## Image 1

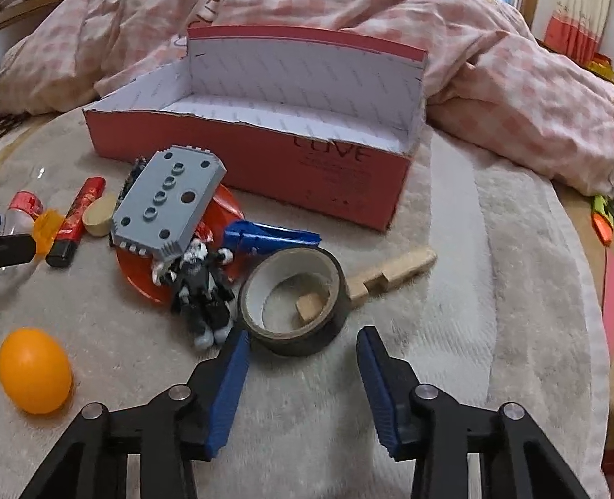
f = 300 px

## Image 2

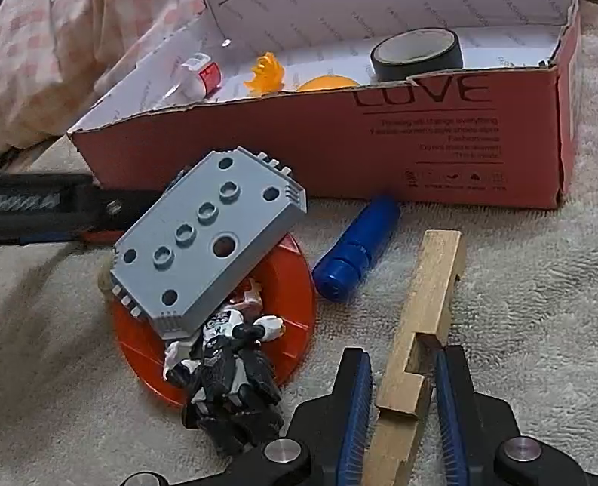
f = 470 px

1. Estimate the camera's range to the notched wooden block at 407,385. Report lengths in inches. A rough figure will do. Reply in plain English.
The notched wooden block at 407,385 sits 4 inches from the camera.
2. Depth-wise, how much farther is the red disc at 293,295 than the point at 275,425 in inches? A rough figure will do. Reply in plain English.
The depth gap between the point at 275,425 and the farther red disc at 293,295 is 1 inch.
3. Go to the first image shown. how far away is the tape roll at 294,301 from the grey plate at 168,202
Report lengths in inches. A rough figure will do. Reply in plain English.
The distance from the grey plate at 168,202 to the tape roll at 294,301 is 3 inches.
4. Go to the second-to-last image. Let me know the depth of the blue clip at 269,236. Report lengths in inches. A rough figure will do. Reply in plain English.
Looking through the camera, the blue clip at 269,236 is about 6 inches away.
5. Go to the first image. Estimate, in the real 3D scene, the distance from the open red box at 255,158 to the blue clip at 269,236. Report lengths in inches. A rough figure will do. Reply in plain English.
The 3D distance between the open red box at 255,158 and the blue clip at 269,236 comes to 2 inches.
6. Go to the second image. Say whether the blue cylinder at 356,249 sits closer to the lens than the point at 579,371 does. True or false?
False.
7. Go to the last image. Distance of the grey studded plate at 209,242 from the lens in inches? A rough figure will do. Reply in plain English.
Measured from the camera, the grey studded plate at 209,242 is 5 inches away.
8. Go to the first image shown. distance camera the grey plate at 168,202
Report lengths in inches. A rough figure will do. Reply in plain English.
The grey plate at 168,202 sits 5 inches from the camera.
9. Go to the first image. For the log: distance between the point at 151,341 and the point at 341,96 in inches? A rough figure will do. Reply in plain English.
The point at 341,96 lies at a distance from the point at 151,341 of about 11 inches.
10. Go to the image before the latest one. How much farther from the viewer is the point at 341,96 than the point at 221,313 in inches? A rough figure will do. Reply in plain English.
From the viewpoint, the point at 341,96 is farther than the point at 221,313 by approximately 6 inches.
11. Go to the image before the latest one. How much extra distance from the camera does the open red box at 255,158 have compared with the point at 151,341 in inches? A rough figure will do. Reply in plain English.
Along the optical axis, the open red box at 255,158 is offset behind the point at 151,341 by 2 inches.
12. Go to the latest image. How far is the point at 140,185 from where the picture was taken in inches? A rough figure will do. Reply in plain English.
From the lens, the point at 140,185 is about 10 inches away.
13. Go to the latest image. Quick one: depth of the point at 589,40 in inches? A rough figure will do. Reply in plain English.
From the lens, the point at 589,40 is about 8 inches away.
